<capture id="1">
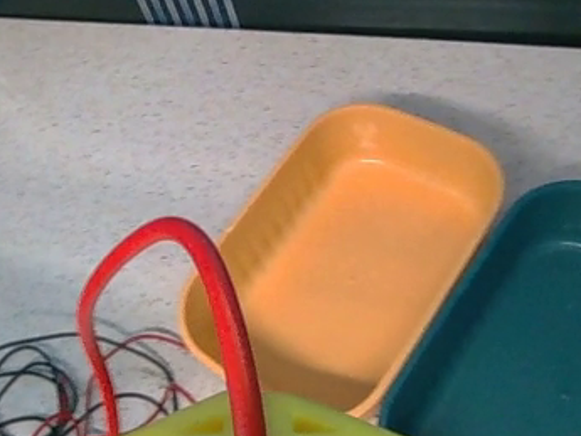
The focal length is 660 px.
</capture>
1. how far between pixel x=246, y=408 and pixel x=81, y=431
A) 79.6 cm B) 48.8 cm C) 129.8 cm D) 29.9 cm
B)
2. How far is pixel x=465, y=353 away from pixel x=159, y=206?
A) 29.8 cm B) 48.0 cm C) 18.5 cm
A)
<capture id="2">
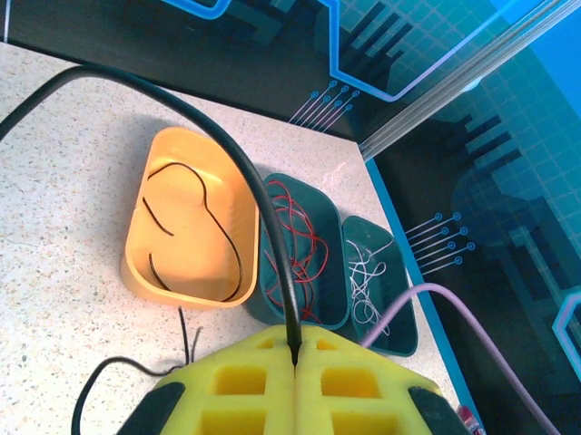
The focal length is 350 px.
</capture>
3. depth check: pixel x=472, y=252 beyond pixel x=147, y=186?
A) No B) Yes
B)
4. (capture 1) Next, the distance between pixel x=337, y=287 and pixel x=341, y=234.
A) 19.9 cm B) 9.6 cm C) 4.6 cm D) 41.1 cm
C)
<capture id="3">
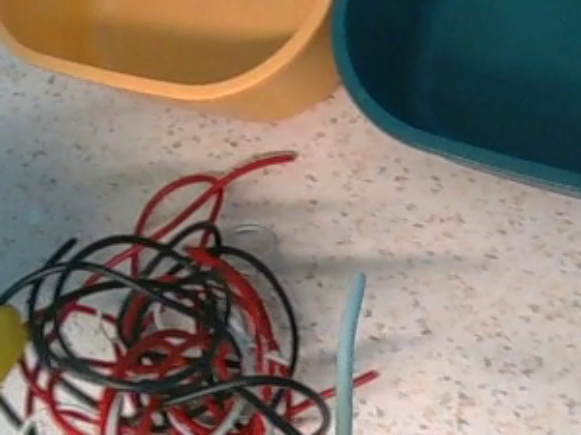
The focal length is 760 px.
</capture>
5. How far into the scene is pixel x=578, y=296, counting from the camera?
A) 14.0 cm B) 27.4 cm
B)
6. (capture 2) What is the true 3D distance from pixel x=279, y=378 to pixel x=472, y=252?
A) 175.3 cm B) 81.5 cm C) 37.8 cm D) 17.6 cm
B)
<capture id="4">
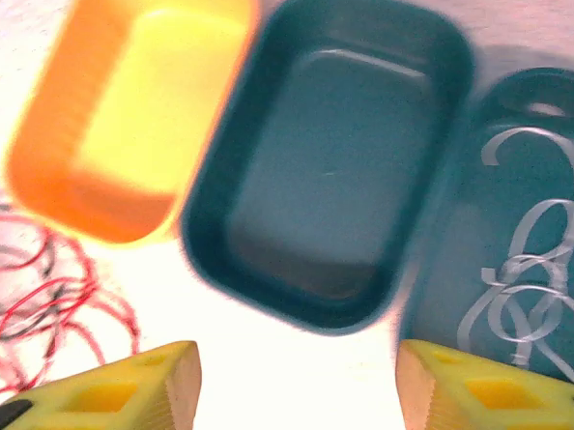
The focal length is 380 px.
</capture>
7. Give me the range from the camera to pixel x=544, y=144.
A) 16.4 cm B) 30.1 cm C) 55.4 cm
B)
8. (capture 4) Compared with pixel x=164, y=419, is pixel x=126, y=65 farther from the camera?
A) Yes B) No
A)
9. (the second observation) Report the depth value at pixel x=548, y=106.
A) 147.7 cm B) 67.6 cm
B)
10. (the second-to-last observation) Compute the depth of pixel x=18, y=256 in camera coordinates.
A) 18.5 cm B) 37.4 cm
B)
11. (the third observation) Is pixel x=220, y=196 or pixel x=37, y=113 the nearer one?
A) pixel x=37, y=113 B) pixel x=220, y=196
B)
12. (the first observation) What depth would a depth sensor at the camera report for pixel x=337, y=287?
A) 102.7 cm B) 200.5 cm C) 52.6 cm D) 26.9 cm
C)
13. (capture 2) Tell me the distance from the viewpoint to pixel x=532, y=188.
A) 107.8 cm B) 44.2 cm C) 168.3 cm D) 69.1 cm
D)
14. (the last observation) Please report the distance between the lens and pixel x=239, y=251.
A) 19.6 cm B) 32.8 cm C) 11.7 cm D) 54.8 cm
B)
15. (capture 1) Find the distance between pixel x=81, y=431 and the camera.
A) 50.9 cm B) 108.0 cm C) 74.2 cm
A)
